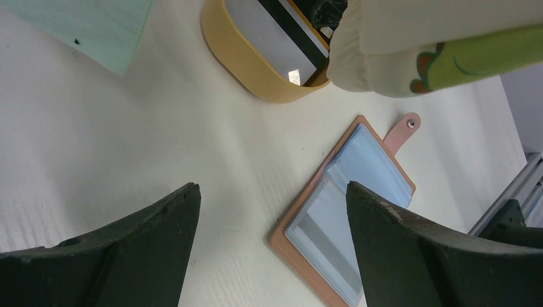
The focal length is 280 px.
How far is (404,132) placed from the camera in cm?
30.2

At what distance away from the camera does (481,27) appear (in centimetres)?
6.5

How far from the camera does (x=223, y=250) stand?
18.2cm

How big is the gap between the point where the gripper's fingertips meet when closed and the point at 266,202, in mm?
58

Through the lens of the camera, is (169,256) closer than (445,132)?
Yes

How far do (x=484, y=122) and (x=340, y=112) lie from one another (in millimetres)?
319

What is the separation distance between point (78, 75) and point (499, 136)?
22.50 inches

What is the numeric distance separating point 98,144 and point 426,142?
1.097 feet

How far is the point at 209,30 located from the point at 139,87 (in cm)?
5.9

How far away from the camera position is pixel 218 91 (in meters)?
0.20

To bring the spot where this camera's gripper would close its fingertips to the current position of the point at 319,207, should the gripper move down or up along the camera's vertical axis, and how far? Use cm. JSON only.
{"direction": "down", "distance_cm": 2.3}

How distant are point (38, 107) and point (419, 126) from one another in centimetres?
32.8

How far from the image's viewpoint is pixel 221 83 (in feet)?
0.66

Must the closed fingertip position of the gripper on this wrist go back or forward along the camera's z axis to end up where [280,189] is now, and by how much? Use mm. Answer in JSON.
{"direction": "forward", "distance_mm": 64}

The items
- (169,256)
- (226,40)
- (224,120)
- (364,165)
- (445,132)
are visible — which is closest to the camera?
(169,256)

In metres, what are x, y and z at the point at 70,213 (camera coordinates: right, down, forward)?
(-0.107, 0.031, 0.143)

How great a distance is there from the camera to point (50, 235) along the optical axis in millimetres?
137

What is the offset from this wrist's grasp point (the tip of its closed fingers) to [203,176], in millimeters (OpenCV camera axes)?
(-46, -4, 34)

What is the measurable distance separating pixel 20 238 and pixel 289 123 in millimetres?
177

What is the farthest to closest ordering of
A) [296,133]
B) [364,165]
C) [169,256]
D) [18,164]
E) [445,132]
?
[445,132]
[364,165]
[296,133]
[18,164]
[169,256]

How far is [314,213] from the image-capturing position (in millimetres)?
216

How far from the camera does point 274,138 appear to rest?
217mm

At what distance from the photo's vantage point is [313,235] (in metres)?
0.21

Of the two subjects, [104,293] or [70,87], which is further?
[70,87]

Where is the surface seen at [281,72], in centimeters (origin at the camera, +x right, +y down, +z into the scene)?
(0.4, -6.2, 21.0)

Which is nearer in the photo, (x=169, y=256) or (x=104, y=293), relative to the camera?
(x=104, y=293)

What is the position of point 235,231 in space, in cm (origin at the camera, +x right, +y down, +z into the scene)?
(-2.8, 5.2, 18.9)
